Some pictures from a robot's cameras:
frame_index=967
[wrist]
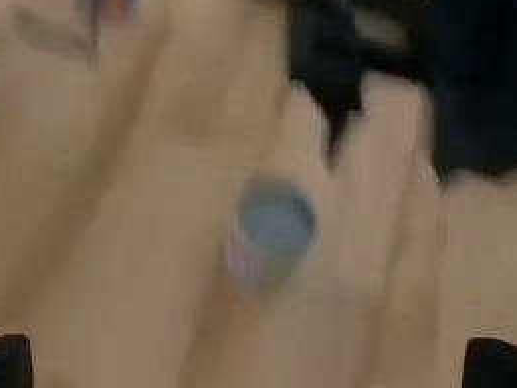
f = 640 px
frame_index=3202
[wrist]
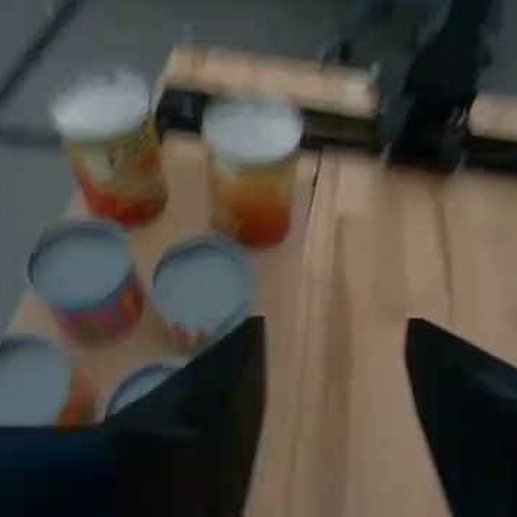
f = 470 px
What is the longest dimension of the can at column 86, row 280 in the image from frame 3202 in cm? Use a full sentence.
The longest visible dimension of the can at column 86, row 280 in the image from frame 3202 is 8.1 cm.

